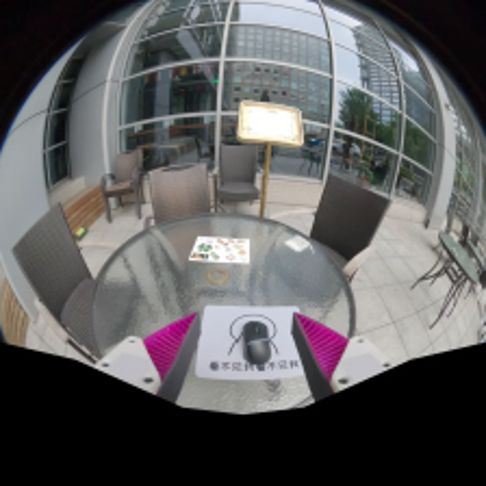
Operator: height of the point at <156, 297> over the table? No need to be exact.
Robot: Its height is 0 mm.
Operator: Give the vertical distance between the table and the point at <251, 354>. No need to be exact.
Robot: It's 27 mm up.
